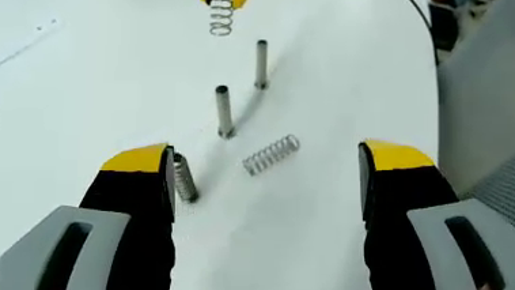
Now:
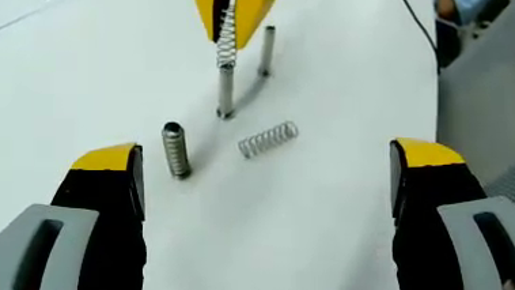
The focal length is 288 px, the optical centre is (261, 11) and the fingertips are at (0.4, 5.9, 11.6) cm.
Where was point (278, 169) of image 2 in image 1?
[284, 183]
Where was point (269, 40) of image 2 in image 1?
[263, 54]
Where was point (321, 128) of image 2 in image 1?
[323, 137]
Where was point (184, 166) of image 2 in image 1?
[191, 191]
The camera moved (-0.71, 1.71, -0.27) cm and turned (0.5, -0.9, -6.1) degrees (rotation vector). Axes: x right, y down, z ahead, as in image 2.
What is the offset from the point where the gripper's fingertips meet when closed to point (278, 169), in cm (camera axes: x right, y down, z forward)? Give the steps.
Match in image 1: (284, 183)
Lens distortion: too large to triangulate
Depth by eye ~ 21.6 cm
Right of the camera ~ 1.4 cm
Down from the camera ~ 13.2 cm
From the fingertips = (right, down, depth) - fingertips = (1.4, 13.2, 21.6) - (0.4, 5.9, 11.6) = (1.0, 7.3, 10.0) cm
Between the fingers? no
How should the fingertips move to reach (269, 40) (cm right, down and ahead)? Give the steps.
Match in image 1: (263, 54)
Lens distortion: small
With the camera's turn undone = (263, 54) rotated by (-0.5, 0.9, 6.1) degrees = (263, 57)
Disparity in y = 57 - 40 = 17 px
Pixels from centre = 57 - 11 = 46 px
Depth = (focal length * move down - pixels from centre * move ahead) / disparity = (288 * 1.71 - 46 * (-0.27)) / 17 = (492.48 - (-12.42)) / 17 = 504.9 / 17 = 29.7 cm
Right of the camera = (x - centre x) * depth / focal length = (269 - 261) * 29.7 / 288 = 0.8 cm
Down from the camera = (y - centre y) * depth / focal length = (40 - 11) * 29.7 / 288 = 3.0 cm
From the fingertips = (right, down, depth) - fingertips = (0.8, 3.0, 29.7) - (0.4, 5.9, 11.6) = (0.4, -2.9, 18.1) cm
Between the fingers? no
